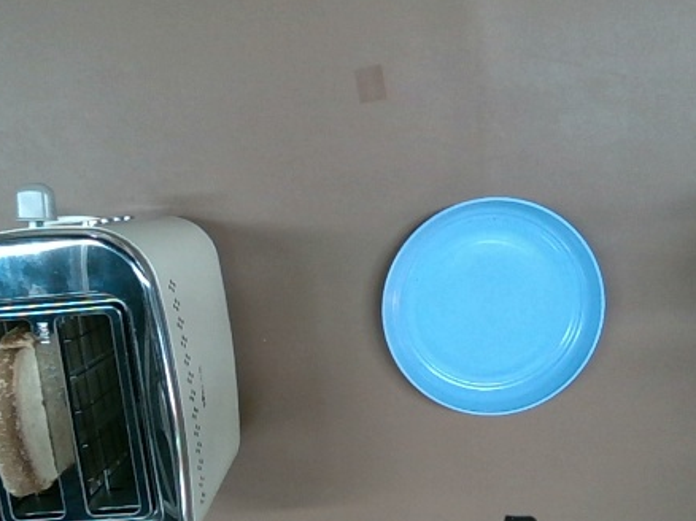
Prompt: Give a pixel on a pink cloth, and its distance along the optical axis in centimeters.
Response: not in frame

Prompt: Is there a toaster in this image?
Response: yes

Prompt: Looking at this photo, is the spot at (x=169, y=440) farther from the camera than the spot at (x=277, y=164)?
Response: no

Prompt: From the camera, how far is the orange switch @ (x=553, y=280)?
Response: not in view

Prompt: Point to a bread slice.
Response: (x=18, y=410)

